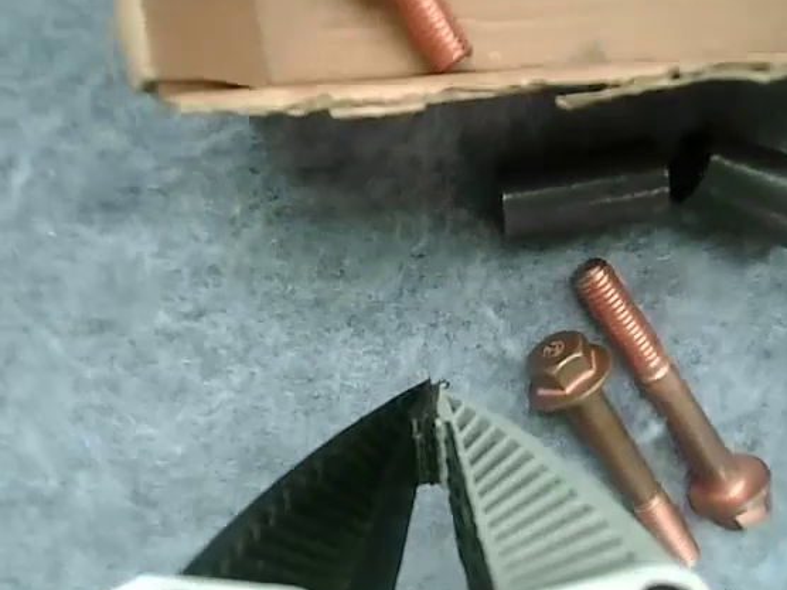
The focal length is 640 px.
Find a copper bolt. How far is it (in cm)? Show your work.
Location: (728, 481)
Endpoints: (576, 289), (756, 522)
Apparent span = √((756 - 576)² + (522 - 289)²) = 294 px
True span ≈ 7.2 cm
Distance from the camera = focal length · true span / apparent span = 640 · 7.2 / 294 = 15.7 cm
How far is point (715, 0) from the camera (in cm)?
13.6
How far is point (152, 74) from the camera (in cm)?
8.5
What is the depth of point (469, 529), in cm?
9.7
